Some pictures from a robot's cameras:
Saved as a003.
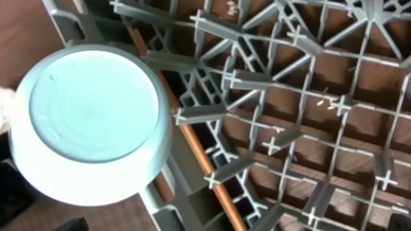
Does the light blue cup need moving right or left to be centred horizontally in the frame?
right
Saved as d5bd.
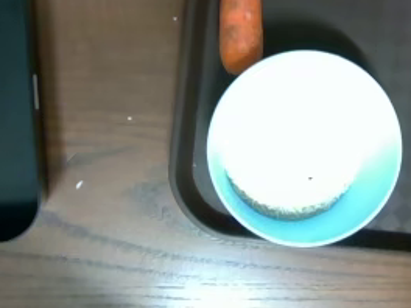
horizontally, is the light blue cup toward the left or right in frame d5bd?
right
